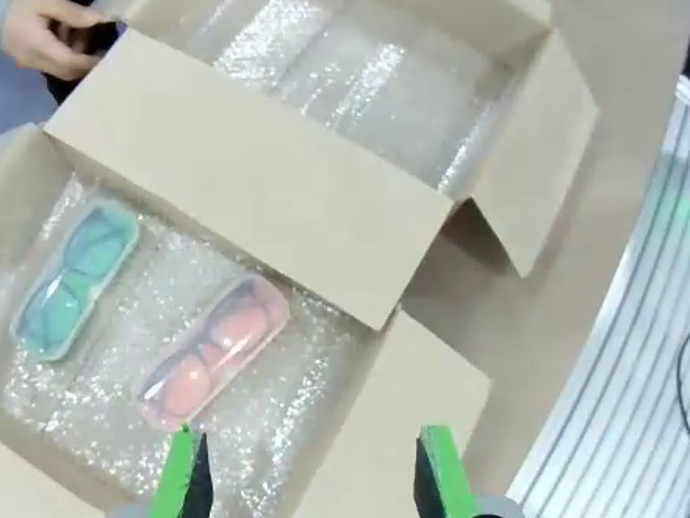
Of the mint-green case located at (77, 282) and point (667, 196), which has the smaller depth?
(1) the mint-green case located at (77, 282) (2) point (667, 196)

(1) the mint-green case located at (77, 282)

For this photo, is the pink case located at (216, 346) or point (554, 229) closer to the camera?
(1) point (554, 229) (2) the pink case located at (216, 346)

(2) the pink case located at (216, 346)

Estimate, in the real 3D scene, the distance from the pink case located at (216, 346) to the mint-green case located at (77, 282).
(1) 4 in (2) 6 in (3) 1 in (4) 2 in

(2) 6 in

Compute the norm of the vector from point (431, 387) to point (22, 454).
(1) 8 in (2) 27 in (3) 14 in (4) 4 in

(3) 14 in

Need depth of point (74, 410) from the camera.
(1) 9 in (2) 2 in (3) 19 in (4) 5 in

(3) 19 in

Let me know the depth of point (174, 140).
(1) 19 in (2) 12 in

(1) 19 in

